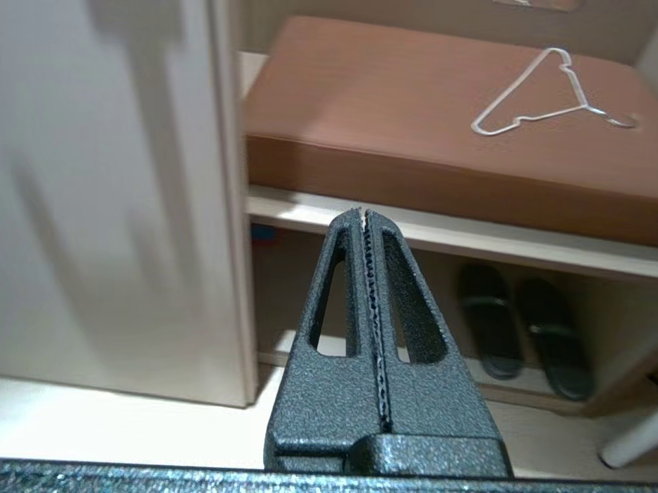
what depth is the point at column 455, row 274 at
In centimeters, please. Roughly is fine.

It's 102 centimeters away.

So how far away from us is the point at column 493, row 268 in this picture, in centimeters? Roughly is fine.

About 100 centimeters.

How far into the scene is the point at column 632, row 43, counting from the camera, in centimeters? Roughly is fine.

87 centimeters, roughly.

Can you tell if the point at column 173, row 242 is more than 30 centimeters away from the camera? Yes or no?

Yes.

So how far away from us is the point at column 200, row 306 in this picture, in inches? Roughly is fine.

The camera is 24 inches from the point at column 200, row 306.

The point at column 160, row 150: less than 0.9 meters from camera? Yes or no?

Yes.

